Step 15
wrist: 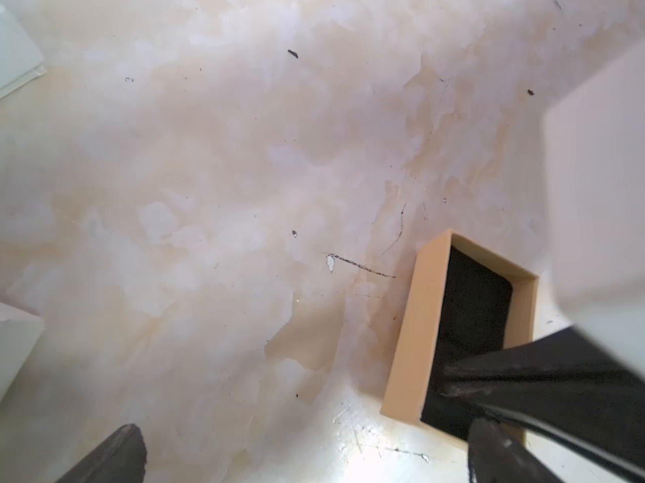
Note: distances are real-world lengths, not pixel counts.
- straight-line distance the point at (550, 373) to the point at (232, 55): 179mm
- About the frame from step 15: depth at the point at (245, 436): 135mm
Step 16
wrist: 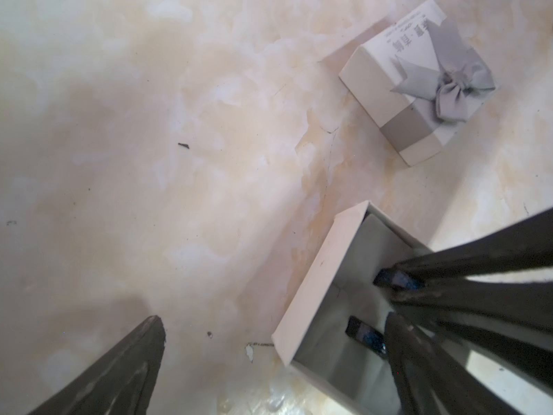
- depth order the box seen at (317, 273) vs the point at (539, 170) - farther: The point at (539, 170)
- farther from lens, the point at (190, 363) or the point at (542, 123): The point at (542, 123)
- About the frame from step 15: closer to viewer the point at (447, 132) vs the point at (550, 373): The point at (550, 373)
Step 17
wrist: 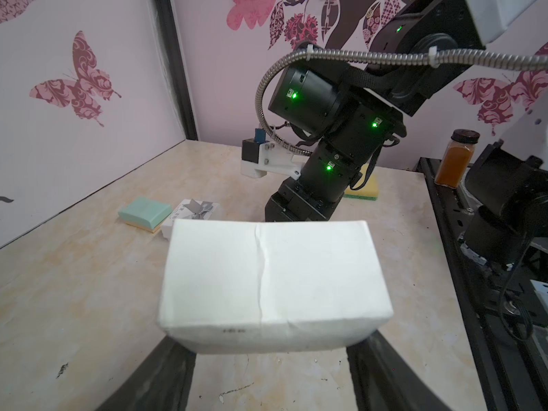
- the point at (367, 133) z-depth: 224mm
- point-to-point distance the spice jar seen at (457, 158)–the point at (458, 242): 199mm
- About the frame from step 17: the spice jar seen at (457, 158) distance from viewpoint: 479mm
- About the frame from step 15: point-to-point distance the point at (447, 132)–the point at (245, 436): 176mm
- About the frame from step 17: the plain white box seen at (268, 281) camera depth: 71mm
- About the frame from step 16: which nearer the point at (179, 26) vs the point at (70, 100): The point at (70, 100)
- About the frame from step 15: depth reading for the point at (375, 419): 151mm
